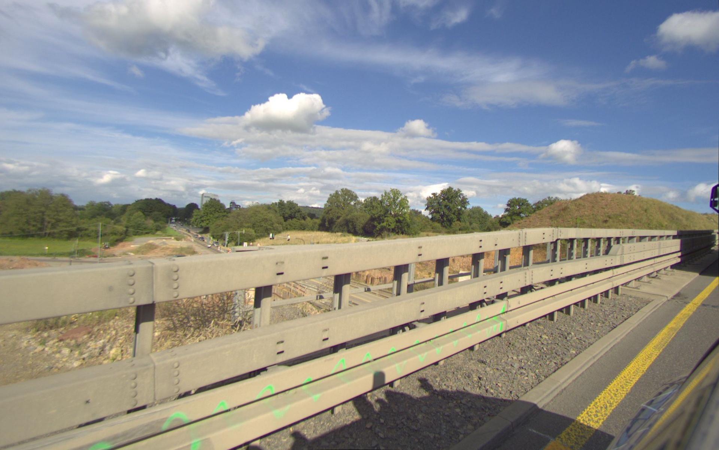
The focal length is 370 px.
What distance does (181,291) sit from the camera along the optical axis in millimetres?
47608

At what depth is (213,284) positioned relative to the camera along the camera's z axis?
50.5m

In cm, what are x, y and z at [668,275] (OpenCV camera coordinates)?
(873, 147, 1035)

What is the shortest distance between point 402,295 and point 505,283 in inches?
700

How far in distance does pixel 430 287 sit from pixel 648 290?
37506 mm

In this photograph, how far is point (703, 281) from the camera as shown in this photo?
9.91 metres

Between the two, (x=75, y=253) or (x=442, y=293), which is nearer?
(x=442, y=293)

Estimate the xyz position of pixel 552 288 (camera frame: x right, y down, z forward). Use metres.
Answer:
(3.94, 1.29, 7.41)

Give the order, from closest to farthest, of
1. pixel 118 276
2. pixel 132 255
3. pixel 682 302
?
pixel 682 302 → pixel 118 276 → pixel 132 255

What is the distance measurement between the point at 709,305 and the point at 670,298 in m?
0.57

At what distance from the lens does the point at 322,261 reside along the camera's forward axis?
71.2m

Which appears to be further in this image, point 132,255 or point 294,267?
point 132,255

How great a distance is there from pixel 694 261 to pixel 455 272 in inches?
601

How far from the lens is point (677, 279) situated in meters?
9.61

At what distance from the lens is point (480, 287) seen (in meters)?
45.5

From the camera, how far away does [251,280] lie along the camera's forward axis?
171ft

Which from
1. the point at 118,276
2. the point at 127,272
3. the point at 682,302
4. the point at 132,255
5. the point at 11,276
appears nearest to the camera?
the point at 682,302

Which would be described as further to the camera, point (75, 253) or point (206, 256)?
point (206, 256)

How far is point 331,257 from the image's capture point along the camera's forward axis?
7098cm

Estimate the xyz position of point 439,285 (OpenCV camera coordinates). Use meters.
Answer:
(10.00, 7.31, 43.87)

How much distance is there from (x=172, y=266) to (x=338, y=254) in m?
29.9

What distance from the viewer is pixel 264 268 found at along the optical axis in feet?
222

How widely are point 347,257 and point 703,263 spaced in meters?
61.3
